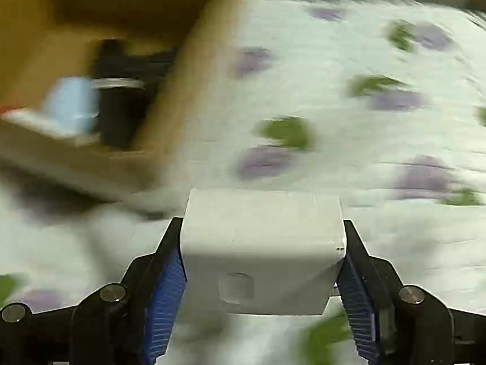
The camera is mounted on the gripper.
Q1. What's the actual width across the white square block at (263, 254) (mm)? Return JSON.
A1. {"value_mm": 50}

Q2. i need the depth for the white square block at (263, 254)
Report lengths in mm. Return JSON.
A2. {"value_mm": 100}

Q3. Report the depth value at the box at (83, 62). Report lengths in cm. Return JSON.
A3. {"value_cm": 30.0}

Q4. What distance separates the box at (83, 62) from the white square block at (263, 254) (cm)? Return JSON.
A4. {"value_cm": 28.6}

